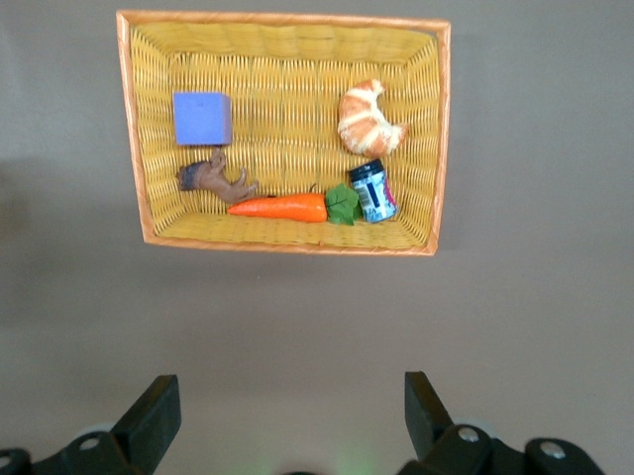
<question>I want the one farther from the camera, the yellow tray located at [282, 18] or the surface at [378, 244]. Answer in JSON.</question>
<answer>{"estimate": "surface at [378, 244]"}</answer>
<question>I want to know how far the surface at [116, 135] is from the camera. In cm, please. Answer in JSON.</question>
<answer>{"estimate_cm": 54.0}</answer>
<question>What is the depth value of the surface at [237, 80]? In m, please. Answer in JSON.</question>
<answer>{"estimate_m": 0.517}</answer>
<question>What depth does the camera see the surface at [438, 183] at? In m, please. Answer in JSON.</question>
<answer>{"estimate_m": 0.488}</answer>
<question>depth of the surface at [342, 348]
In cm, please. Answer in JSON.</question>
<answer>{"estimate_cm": 60.8}</answer>
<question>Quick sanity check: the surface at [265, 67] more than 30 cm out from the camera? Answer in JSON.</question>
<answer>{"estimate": true}</answer>
